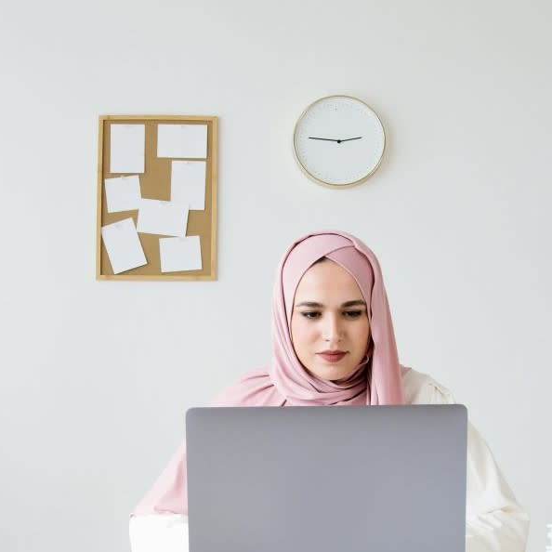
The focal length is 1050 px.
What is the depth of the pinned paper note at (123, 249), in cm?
300.2
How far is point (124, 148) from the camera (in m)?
3.014
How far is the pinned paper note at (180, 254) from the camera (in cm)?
300.0
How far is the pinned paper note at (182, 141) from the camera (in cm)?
301.4
